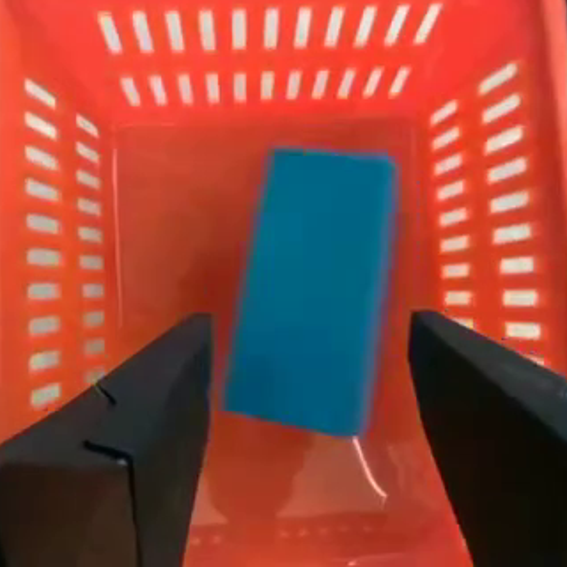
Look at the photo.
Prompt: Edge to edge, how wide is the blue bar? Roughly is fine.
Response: Roughly 32 mm.

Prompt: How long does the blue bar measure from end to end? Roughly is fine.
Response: Roughly 63 mm.

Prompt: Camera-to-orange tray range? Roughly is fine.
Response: Roughly 121 mm.

